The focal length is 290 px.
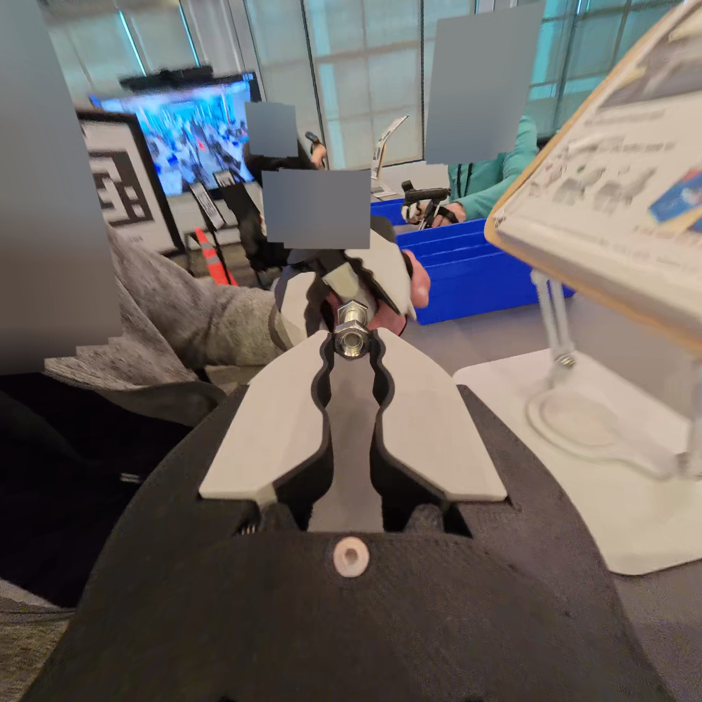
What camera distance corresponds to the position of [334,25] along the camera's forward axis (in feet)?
12.281

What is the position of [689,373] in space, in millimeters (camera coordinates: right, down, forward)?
(366, 24, 318)

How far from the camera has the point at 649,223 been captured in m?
0.175

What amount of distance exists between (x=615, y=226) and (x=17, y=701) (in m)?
0.463

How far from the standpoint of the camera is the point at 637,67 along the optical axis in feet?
0.795

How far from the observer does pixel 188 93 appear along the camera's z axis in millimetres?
3188

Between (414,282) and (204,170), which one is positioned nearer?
(414,282)

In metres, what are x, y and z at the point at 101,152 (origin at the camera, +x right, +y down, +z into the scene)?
(-0.539, -0.429, 0.637)

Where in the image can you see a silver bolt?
[352, 317]

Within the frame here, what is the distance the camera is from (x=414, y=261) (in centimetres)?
23.3

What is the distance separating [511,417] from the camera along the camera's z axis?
0.984 ft

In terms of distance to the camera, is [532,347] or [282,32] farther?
[282,32]

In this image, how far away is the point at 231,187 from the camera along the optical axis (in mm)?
2606

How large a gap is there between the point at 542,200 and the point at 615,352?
0.749 feet

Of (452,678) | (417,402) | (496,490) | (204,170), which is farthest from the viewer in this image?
(204,170)

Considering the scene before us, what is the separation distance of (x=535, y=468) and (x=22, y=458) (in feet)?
1.063

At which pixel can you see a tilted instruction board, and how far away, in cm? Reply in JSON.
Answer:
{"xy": [607, 190], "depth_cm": 21.1}

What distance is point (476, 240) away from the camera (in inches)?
24.16

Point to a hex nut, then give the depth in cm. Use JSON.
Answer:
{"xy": [351, 343], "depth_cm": 13.6}

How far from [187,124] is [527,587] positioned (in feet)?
15.014
